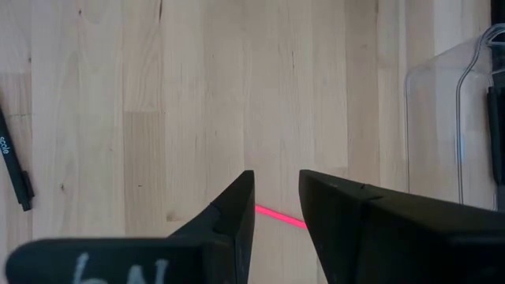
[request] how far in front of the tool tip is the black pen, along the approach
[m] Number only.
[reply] 0.147
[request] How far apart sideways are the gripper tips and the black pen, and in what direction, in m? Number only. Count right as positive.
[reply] -0.260
